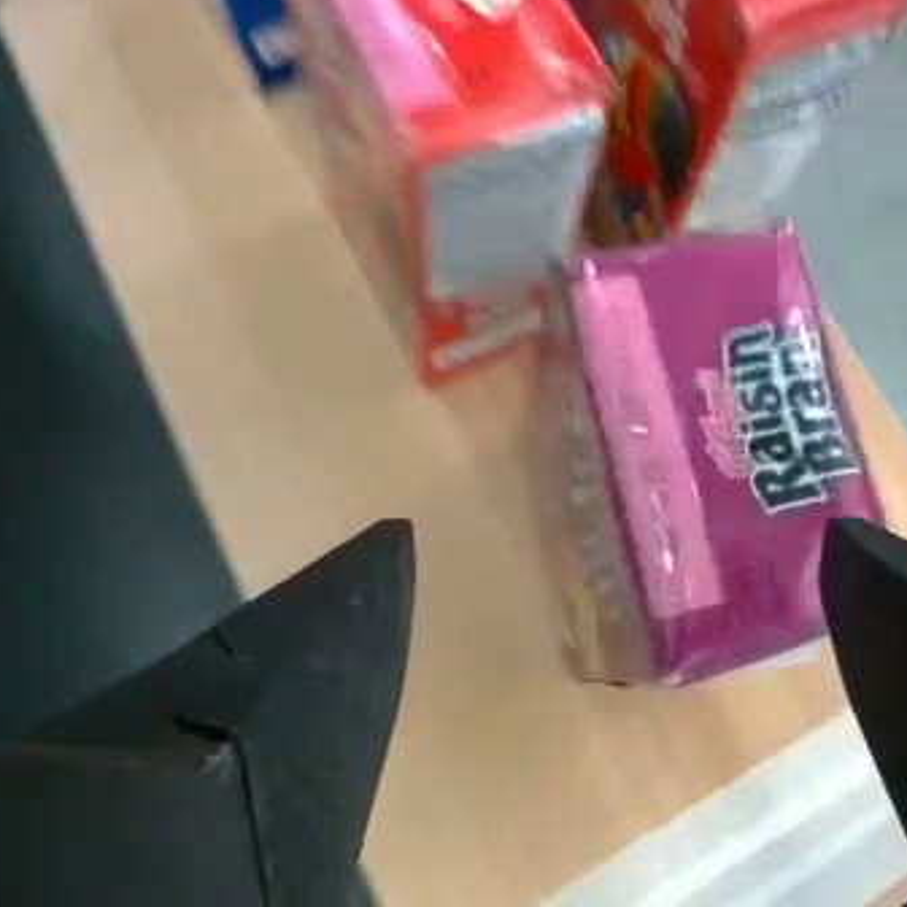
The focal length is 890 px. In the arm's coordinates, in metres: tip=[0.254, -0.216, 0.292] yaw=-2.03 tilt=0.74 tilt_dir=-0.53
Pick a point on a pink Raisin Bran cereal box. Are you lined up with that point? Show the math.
Pink Raisin Bran cereal box: pixel (713, 465)
Where the gripper would land if lowered straight down: (622, 614)
Error right in the picture ≈ 0.014 m
Error up in the picture ≈ 0.023 m
Picture right, in the arm's axes = (cos(yaw), sin(yaw)) = (cos(-2.03), sin(-2.03)) = (-0.443, -0.896)
Picture up, in the arm's axes = (-sin(yaw), cos(yaw)) = (0.896, -0.443)
Move = error right * picture right + error up * picture up = 0.014 * (-0.443, -0.896) + 0.023 * (0.896, -0.443) = (0.014, -0.023) m
Goal = tip + move = (0.254, -0.216) + (0.014, -0.023) = (0.268, -0.239) m
Distance to move = sqrt(0.014^2 + (-0.023)^2) = 0.027 m
Lined up (within 0.02 m)? 0.027 >= 0.02, so no
